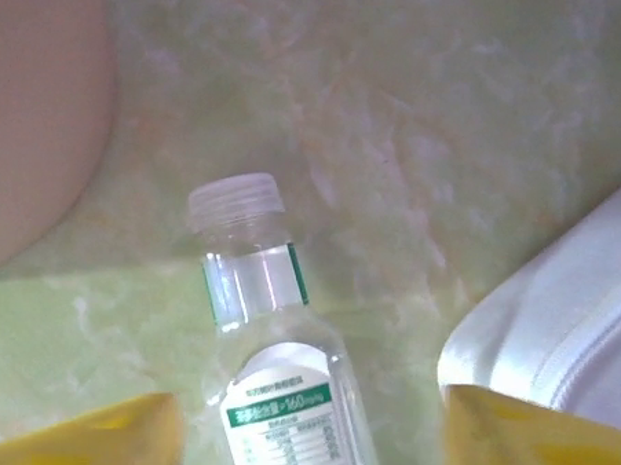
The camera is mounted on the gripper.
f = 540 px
Let me know the depth of the bottle @ (285, 396).
A: 20cm
B: 45cm
C: 30cm
A

